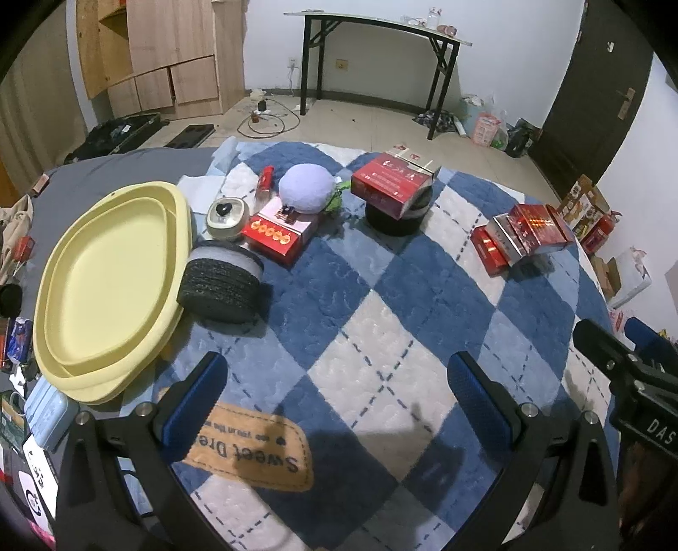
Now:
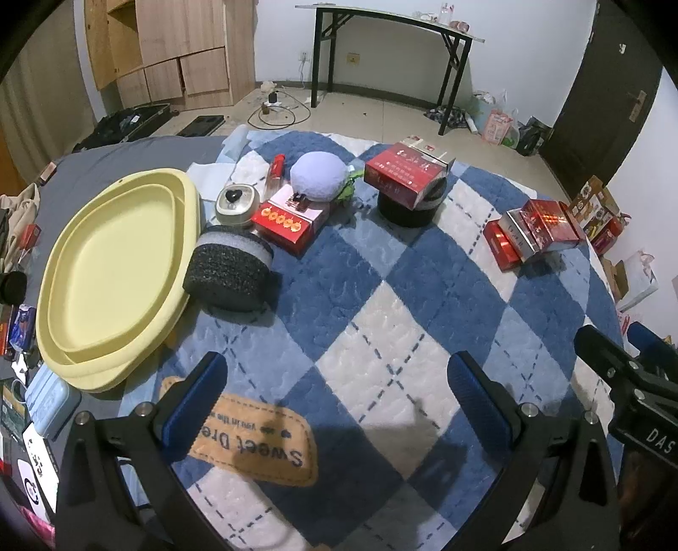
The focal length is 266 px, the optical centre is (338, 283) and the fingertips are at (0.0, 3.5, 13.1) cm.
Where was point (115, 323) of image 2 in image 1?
[111, 336]
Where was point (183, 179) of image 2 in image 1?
[174, 192]
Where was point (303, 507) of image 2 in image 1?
[301, 512]
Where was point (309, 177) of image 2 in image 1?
[297, 190]
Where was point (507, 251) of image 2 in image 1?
[494, 256]
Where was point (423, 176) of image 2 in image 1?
[409, 186]
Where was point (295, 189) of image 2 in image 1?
[284, 201]
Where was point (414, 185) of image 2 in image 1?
[400, 195]
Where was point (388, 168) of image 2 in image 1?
[374, 179]
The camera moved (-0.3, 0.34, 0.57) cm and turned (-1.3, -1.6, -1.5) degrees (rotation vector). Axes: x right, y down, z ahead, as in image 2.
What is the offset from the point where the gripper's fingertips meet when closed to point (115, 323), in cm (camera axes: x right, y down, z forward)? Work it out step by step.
Same point in image 1: (111, 336)
Lens distortion: too large to triangulate
Estimated depth ≈ 20.2 cm
Right of the camera ≈ -23.3 cm
Down from the camera ≈ 4.2 cm
From the fingertips = (right, down, depth) - fingertips = (-23.3, 4.2, 20.2) - (0.0, 3.5, 13.1) = (-23.3, 0.7, 7.1) cm
Between the fingers? no
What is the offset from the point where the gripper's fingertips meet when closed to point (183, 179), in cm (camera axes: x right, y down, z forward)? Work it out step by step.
Same point in image 1: (174, 192)
Lens distortion: too large to triangulate
Estimated depth ≈ 25.2 cm
Right of the camera ≈ -17.9 cm
Down from the camera ≈ -12.1 cm
From the fingertips = (right, down, depth) - fingertips = (-17.9, -12.1, 25.2) - (0.0, 3.5, 13.1) = (-17.9, -15.6, 12.1) cm
Between the fingers? no
